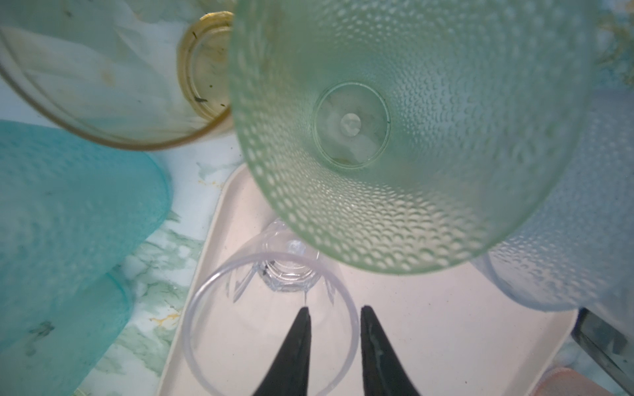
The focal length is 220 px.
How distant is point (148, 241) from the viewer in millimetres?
146

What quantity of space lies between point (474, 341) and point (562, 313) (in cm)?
7.0

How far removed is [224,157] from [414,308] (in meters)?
0.17

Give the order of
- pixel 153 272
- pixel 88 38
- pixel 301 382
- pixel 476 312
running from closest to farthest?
pixel 301 382 < pixel 88 38 < pixel 153 272 < pixel 476 312

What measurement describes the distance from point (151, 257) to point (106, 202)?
7.4cm

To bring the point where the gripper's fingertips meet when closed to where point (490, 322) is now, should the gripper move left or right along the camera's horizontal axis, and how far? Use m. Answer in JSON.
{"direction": "right", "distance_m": 0.125}

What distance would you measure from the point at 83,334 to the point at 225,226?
0.09m

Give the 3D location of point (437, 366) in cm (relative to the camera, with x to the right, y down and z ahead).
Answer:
(8.4, 13.4, 18.2)

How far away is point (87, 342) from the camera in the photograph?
12.0cm

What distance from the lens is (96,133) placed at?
6.3 centimetres

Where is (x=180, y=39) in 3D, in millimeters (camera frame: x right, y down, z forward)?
(-87, -81, 125)

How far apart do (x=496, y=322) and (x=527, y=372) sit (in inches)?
2.01

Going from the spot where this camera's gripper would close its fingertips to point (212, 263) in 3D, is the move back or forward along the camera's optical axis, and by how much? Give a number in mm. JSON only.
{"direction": "forward", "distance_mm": 54}

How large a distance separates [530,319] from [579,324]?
0.04m

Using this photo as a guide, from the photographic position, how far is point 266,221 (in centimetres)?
14.6

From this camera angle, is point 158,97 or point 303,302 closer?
point 158,97

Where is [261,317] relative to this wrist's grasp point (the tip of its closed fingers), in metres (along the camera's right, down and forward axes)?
(-0.052, 0.036, 0.069)

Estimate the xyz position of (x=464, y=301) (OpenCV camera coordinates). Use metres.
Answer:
(0.099, 0.079, 0.171)

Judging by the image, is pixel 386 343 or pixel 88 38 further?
pixel 88 38

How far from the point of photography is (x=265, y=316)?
0.16m

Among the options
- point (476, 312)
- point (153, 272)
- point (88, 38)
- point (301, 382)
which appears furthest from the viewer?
point (476, 312)

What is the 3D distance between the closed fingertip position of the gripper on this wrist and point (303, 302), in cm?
7.6

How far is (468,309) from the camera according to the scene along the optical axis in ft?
0.57

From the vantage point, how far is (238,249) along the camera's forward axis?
148 mm

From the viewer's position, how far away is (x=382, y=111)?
0.14 metres

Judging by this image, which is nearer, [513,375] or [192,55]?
[192,55]

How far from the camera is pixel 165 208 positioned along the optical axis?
0.14 m
